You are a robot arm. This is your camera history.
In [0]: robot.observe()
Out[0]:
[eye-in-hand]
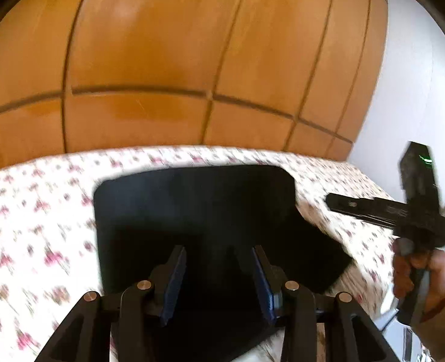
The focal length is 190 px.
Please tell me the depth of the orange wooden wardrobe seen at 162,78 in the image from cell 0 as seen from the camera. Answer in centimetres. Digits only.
40.1
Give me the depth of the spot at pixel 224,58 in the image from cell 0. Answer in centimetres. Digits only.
43.9
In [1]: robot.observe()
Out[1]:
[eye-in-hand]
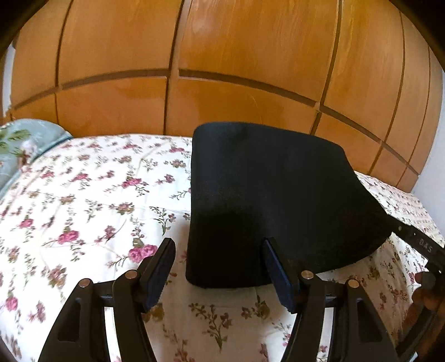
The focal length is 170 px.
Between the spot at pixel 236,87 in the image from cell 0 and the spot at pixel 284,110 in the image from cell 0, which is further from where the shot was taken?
spot at pixel 284,110 in the image from cell 0
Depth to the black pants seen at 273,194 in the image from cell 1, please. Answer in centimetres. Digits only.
16.8
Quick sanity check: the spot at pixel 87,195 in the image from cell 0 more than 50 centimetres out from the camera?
Nope
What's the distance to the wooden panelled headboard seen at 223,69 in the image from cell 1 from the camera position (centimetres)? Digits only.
31.6
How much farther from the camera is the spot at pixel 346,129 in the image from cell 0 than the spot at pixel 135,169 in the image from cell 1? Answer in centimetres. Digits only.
65.7
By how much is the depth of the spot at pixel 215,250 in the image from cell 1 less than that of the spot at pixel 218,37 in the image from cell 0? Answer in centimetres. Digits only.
26.6
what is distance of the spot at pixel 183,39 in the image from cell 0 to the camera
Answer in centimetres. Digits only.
36.1
